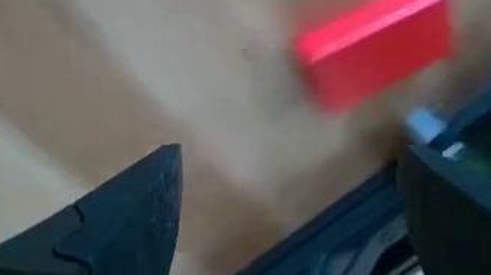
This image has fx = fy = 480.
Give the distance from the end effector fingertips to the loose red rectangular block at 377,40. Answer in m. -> ~0.087 m
